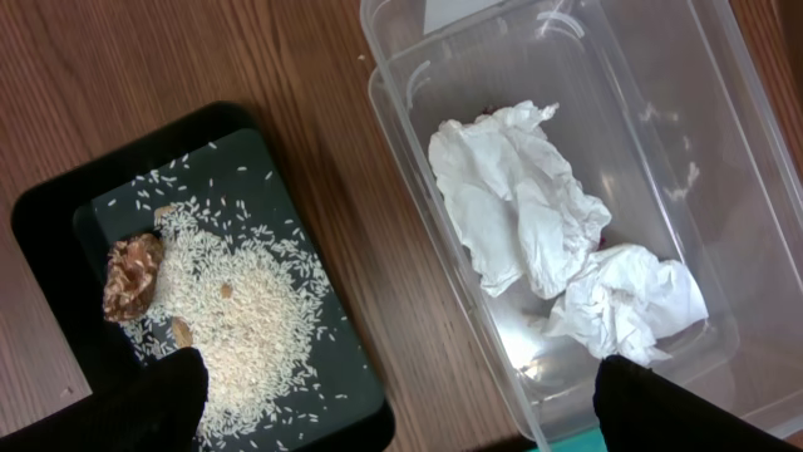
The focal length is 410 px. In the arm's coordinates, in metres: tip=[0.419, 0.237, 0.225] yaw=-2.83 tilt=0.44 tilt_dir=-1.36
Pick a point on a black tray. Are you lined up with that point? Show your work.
Black tray: pixel (68, 225)
Where the gripper would land: (388, 263)
Offset right in the image ≈ -0.246 m
Offset up in the image ≈ 0.029 m
Image right, in the arm's axes = (cos(yaw), sin(yaw)) = (cos(-2.83), sin(-2.83)) = (-0.952, -0.307)
Image up, in the arm's axes = (-sin(yaw), cos(yaw)) = (0.307, -0.952)
Move = offset right · image right + offset up · image up = -0.246 · (-0.952, -0.307) + 0.029 · (0.307, -0.952) = (0.243, 0.048) m
Goal = tip + move = (0.419, 0.237) + (0.243, 0.048) = (0.662, 0.285) m
Length of the move = √(0.243² + 0.048²) = 0.248 m
Lined up (within 0.02 m)? 0.248 ≥ 0.02, so no
